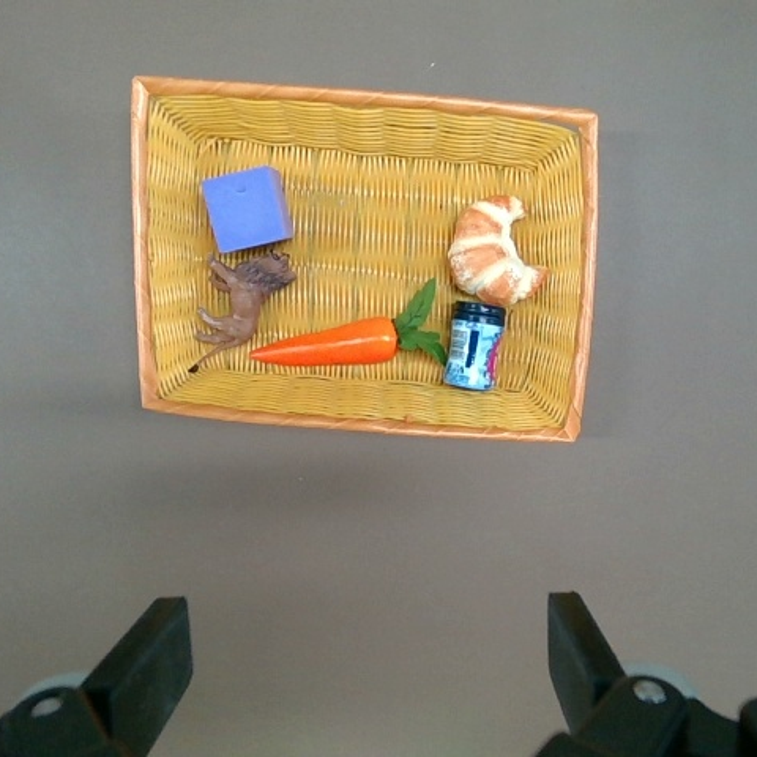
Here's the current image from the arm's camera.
From the image, the width of the purple cube is estimated at 6.5 cm.
The 3D distance between the yellow basket seen at (382, 169) and the purple cube seen at (245, 201) comes to 13.5 cm.
The yellow basket has a width of 39.8 cm.
